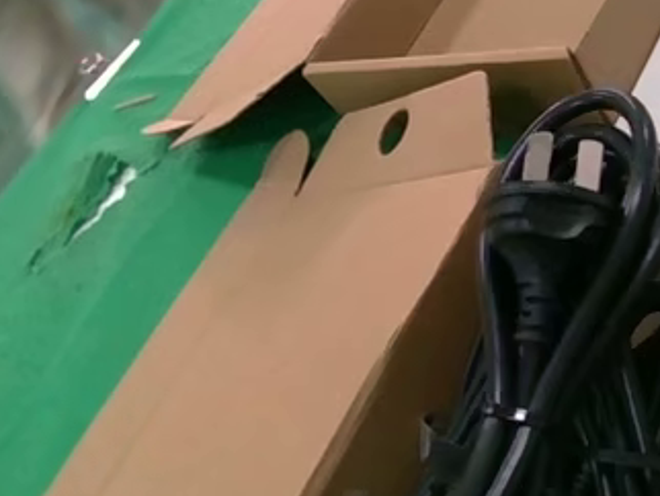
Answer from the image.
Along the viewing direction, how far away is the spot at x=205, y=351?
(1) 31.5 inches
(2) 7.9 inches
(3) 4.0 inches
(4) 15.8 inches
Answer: (4)
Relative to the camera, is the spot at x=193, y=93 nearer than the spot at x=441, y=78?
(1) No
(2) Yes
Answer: (1)
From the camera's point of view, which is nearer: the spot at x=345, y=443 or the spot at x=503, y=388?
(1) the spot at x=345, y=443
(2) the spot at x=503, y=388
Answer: (2)
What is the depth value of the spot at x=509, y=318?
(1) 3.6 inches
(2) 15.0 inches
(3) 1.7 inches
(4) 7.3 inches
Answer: (4)
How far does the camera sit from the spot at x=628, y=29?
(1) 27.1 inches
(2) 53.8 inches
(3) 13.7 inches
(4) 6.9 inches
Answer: (3)
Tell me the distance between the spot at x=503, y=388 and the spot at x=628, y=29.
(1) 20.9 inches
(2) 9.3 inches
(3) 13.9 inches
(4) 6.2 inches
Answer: (2)
